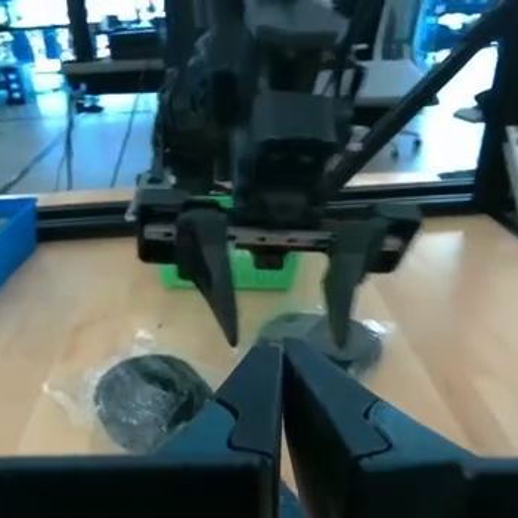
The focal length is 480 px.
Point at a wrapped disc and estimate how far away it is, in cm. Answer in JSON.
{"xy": [149, 397], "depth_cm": 33.2}
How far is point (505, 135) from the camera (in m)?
0.542
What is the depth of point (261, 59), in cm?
30.0
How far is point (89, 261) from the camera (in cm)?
52.8
